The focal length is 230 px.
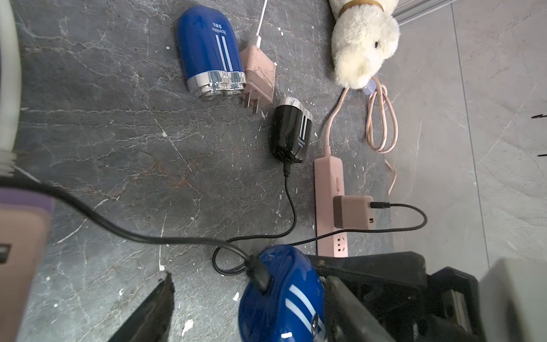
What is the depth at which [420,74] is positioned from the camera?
686 mm

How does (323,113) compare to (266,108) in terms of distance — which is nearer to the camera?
(266,108)

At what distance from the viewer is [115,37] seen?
0.492 feet

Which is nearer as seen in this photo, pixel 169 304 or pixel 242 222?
pixel 169 304

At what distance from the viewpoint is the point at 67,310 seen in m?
0.121

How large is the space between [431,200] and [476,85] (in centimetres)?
28.3

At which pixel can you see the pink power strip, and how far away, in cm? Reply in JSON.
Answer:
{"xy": [330, 187], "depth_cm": 33.9}

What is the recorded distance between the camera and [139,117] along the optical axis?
6.28 inches

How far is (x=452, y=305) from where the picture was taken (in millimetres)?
129

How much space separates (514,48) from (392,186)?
0.382m

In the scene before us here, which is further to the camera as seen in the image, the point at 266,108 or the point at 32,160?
the point at 266,108

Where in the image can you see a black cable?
(133, 234)

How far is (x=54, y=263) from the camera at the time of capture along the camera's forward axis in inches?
4.64

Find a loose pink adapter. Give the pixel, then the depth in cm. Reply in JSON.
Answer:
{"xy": [259, 72], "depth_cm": 23.3}

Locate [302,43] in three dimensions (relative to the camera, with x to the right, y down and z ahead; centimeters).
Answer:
(4.3, -18.8, 36.5)

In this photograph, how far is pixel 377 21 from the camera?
15.80 inches

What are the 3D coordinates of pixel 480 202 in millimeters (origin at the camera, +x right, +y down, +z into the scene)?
(486, 68, 614)

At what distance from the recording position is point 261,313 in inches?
4.37

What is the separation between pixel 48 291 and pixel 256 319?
0.114m

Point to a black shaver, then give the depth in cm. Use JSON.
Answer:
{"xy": [290, 130], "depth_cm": 26.5}

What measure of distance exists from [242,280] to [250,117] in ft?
0.518
